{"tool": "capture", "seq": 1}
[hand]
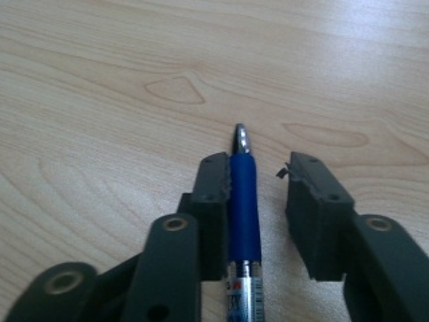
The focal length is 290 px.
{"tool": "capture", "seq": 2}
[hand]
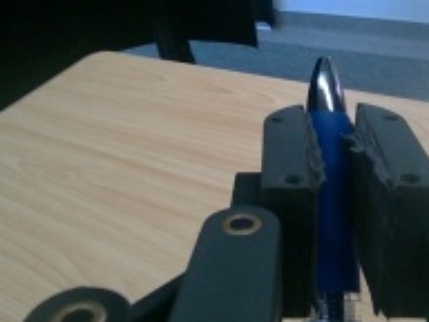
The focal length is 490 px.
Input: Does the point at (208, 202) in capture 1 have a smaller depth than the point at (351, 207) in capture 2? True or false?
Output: True.
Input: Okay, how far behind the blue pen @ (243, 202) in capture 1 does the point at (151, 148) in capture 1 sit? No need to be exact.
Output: About 39 millimetres.
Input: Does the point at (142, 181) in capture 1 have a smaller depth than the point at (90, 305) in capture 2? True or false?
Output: False.
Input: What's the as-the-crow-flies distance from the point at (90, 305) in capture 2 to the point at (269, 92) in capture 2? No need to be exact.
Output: About 452 millimetres.
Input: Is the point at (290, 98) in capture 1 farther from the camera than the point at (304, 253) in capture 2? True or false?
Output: True.
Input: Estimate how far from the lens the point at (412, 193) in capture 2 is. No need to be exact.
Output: About 72 millimetres.
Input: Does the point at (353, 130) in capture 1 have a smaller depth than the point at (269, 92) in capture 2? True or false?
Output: True.
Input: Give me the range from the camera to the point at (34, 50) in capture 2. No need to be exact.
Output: About 1292 millimetres.
